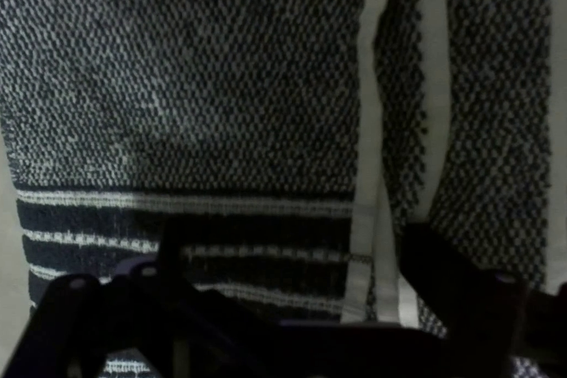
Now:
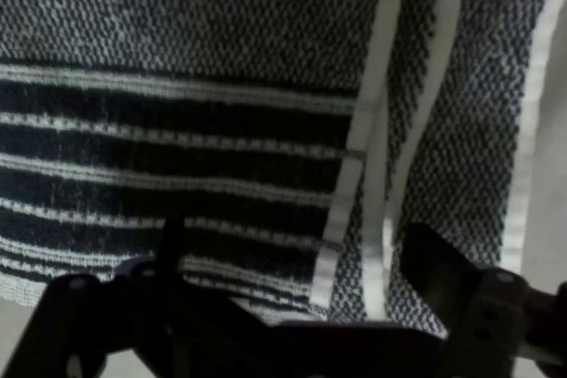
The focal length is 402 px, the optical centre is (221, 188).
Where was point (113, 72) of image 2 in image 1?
[120, 192]
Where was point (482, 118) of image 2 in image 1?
[505, 213]
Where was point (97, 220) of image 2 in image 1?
hidden
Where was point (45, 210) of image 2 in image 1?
hidden
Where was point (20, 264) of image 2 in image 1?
hidden
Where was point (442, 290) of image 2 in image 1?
on the gripper
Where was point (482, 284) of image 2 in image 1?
on the gripper
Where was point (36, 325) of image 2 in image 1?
on the gripper
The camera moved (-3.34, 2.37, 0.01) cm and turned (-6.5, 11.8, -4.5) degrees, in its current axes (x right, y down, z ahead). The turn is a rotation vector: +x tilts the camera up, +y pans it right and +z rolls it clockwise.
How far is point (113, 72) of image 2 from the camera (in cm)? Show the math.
Same point in image 1: (120, 192)
Lens distortion: small
With the camera's turn undone = (120, 192) rotated by (6.5, -11.8, 4.5) degrees = (27, 133)
Shift in x = 27 - 113 = -86 px
Pixels from centre = 27 - 221 = -194 px
Depth = (focal length * move right - pixels from centre * move ahead) / shift = (402 * (-3.34) - (-194) * 0.01) / (-86) = (-1342.68 - (-1.94)) / (-86) = -1340.74 / (-86) = 15.6 cm
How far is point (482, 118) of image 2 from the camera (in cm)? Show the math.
Same point in image 1: (505, 213)
Lens distortion: small
With the camera's turn undone = (505, 213) rotated by (6.5, -11.8, 4.5) degrees = (394, 184)
Shift in x = 394 - 482 = -88 px
Pixels from centre = 394 - 221 = 173 px
Depth = (focal length * move right - pixels from centre * move ahead) / shift = (402 * (-3.34) - 173 * 0.01) / (-88) = (-1342.68 - 1.73) / (-88) = -1344.41 / (-88) = 15.3 cm
